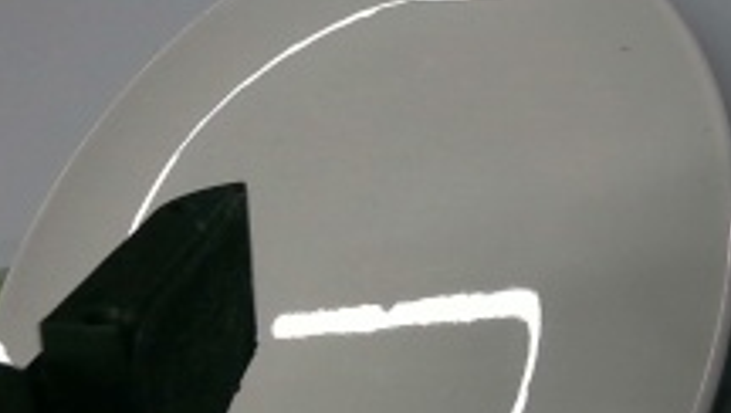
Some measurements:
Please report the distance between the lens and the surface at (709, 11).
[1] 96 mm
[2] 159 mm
[2]
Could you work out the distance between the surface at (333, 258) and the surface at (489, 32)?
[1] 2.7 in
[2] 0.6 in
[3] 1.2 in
[1]
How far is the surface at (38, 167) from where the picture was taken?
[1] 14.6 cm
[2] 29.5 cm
[2]
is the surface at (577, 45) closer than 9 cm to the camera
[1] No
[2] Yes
[1]
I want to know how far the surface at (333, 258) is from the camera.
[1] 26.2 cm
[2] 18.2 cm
[2]
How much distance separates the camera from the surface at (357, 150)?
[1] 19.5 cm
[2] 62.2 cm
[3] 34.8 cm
[1]
